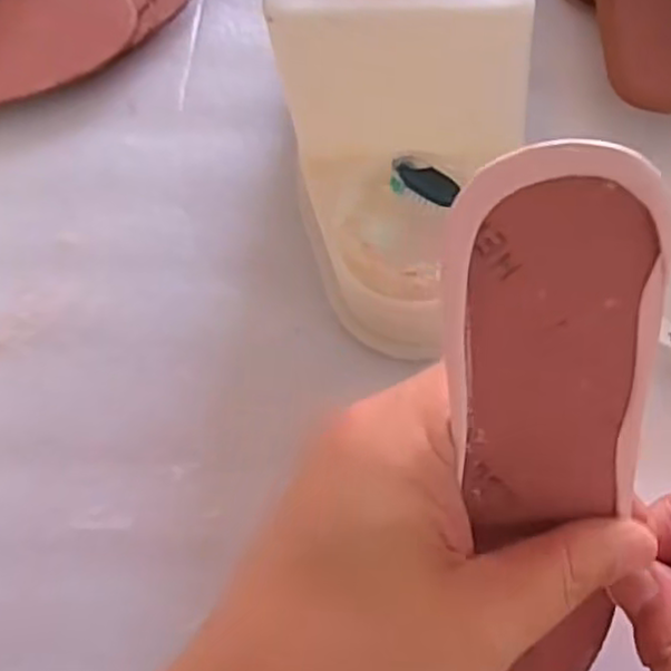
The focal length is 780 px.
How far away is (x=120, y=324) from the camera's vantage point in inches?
14.62

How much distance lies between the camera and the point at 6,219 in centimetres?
39.8

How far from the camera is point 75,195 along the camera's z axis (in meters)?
0.399

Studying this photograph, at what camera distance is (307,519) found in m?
0.194

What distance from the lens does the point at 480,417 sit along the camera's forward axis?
192mm

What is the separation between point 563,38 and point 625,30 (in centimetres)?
3.7

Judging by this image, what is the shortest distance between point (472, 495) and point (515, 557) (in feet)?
0.068

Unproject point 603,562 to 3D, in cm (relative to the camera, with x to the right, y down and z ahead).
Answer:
(7.4, 6.3, 20.3)

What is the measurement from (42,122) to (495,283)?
31.5 cm

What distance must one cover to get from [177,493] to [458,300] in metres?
0.204

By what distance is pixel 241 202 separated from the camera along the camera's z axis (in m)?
0.396

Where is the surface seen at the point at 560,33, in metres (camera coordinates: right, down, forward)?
(0.120, -0.159, 0.407)

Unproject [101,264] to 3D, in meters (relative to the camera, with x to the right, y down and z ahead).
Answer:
(-0.098, -0.030, 0.383)

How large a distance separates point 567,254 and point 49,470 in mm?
258

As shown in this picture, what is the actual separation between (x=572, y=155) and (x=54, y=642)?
27.1 centimetres

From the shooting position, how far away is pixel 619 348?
18.0cm

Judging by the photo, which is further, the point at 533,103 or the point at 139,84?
the point at 139,84

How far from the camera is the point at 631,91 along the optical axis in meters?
0.367

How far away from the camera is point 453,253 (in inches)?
6.54
